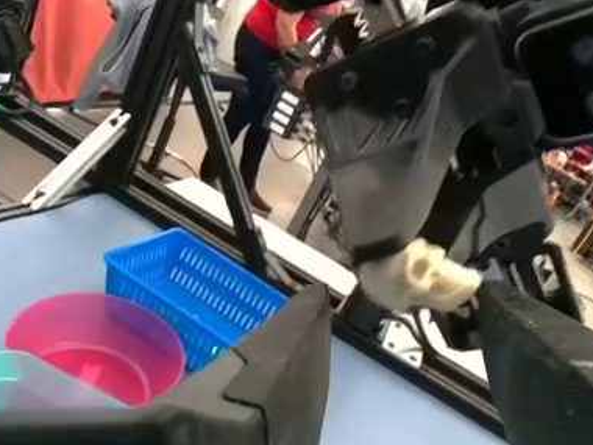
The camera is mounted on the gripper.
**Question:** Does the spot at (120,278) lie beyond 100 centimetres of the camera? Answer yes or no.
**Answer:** no

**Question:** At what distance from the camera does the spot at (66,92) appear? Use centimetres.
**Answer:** approx. 280.6 centimetres

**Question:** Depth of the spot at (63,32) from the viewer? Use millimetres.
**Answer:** approx. 2631 millimetres

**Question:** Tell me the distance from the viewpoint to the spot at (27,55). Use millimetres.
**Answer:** approx. 754 millimetres

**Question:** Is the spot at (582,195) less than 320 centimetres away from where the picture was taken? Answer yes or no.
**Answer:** no

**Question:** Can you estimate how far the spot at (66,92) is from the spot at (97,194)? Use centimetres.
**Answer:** approx. 242.3 centimetres

